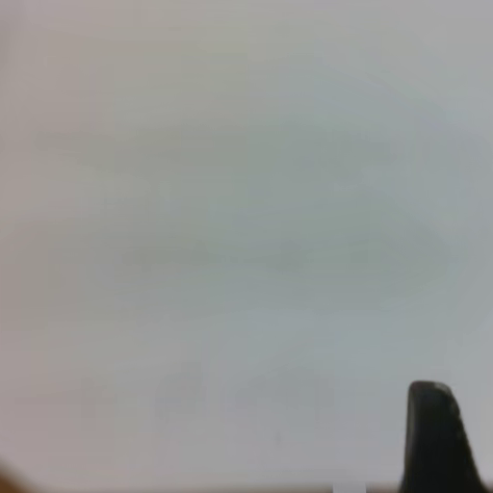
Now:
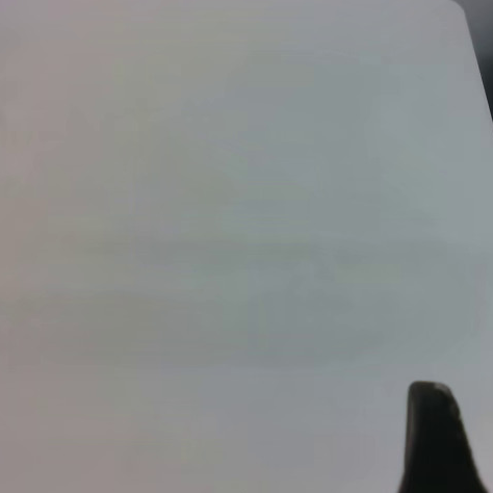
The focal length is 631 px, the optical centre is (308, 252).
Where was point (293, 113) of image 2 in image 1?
[330, 26]
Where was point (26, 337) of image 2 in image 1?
[62, 273]
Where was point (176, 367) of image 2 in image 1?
[213, 303]
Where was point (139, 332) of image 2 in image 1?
[175, 267]
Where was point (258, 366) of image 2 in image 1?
[296, 302]
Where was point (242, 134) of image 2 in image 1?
[275, 52]
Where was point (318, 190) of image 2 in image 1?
[357, 113]
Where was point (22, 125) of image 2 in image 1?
[44, 47]
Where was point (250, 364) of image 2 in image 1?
[288, 300]
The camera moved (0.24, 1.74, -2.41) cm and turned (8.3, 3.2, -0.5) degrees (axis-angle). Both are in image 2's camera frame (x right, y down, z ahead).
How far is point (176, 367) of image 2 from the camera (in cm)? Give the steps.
In image 1: (213, 303)
Lens distortion: small
With the camera's turn undone = (213, 303) rotated by (-8.3, -3.2, 0.5) degrees = (173, 397)
Parallax in y = 397 - 367 = 30 px
Pixels from centre = 397 - 252 = 145 px
Depth = (focal length * move down - pixels from centre * move ahead) / parallax = (631 * 1.74 - 145 * (-2.41)) / 30 = (1097.94 - (-349.45)) / 30 = 1447.39 / 30 = 48.2 cm
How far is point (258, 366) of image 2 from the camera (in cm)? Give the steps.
In image 1: (296, 302)
Lens distortion: small
With the camera's turn undone = (296, 302) rotated by (-8.3, -3.2, 0.5) degrees = (259, 396)
Parallax in y = 396 - 366 = 30 px
Pixels from centre = 396 - 252 = 144 px
Depth = (focal length * move down - pixels from centre * move ahead) / parallax = (631 * 1.74 - 144 * (-2.41)) / 30 = (1097.94 - (-347.04)) / 30 = 1444.98 / 30 = 48.2 cm
